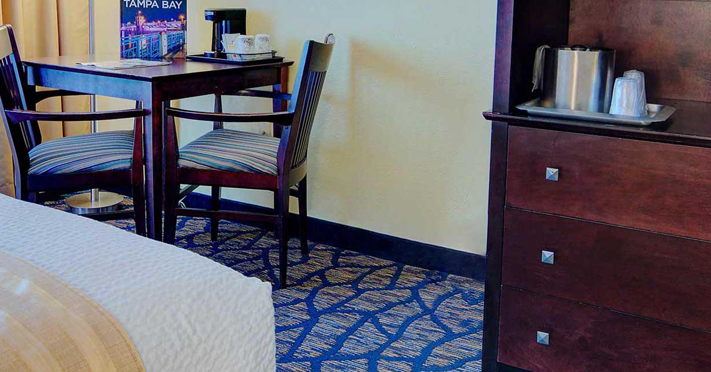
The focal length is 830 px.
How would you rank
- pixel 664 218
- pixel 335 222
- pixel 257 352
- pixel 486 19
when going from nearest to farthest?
1. pixel 257 352
2. pixel 664 218
3. pixel 486 19
4. pixel 335 222

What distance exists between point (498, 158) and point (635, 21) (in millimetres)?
709

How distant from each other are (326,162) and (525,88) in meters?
1.44

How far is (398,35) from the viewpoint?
3393 mm

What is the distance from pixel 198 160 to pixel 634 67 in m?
1.61

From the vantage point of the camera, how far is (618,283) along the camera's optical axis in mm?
2198

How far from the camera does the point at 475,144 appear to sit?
10.7 ft

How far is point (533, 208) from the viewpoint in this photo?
231 centimetres

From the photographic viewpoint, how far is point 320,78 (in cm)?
322

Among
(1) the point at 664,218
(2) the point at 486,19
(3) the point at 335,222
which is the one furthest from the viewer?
(3) the point at 335,222

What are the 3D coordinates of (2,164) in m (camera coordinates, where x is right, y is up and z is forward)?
(-1.72, 0.11, 4.14)

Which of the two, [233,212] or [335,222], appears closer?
[233,212]

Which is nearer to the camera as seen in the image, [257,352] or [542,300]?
[257,352]

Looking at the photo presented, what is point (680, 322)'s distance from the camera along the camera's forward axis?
6.95 ft

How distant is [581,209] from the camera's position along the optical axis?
2228 millimetres

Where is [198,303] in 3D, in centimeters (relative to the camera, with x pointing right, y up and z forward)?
(-24, -18, 130)

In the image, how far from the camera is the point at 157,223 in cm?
311

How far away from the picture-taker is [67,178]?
3.08 metres

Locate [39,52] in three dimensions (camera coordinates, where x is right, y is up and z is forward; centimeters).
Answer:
(-159, 68, 425)

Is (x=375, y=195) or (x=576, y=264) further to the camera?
(x=375, y=195)

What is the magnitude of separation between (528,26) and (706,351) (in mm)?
1011

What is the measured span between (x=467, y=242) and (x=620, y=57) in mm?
1044

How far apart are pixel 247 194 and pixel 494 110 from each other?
1939 millimetres
